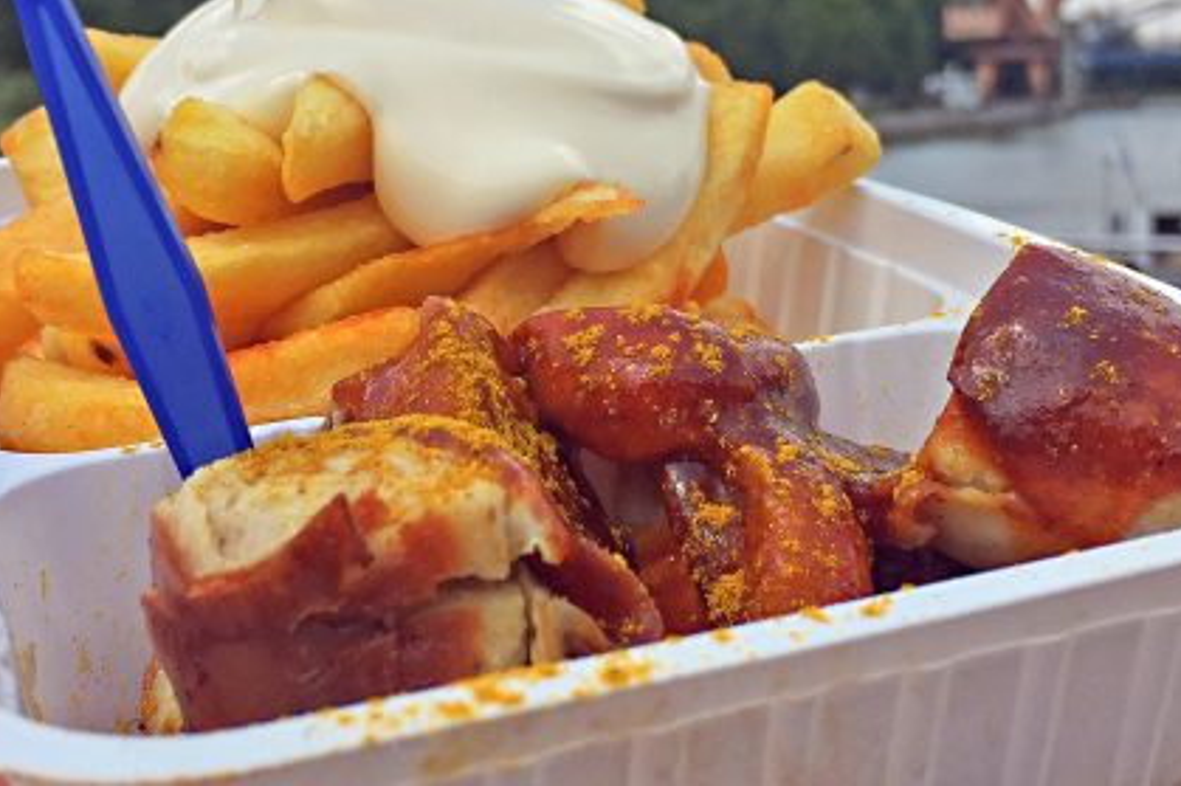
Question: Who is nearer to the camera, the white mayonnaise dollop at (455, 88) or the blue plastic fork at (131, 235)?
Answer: The blue plastic fork

